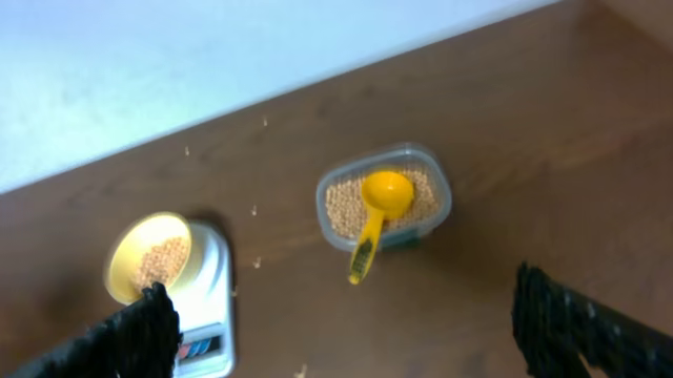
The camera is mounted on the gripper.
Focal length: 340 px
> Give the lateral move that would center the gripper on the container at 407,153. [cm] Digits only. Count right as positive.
+9.4
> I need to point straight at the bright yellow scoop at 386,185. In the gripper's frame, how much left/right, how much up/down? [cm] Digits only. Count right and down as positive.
(+6.5, +10.7)
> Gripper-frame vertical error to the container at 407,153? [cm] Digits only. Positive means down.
+7.3
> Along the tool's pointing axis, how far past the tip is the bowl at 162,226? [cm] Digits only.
33.3
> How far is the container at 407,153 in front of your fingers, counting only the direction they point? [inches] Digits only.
13.8
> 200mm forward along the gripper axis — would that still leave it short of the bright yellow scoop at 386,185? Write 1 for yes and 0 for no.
1
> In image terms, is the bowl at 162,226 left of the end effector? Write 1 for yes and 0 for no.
1
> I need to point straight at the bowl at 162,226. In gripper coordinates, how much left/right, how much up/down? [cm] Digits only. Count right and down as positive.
(-23.9, +17.4)
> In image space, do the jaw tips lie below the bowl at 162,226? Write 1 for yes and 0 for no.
1
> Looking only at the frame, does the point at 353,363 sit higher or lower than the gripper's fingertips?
lower
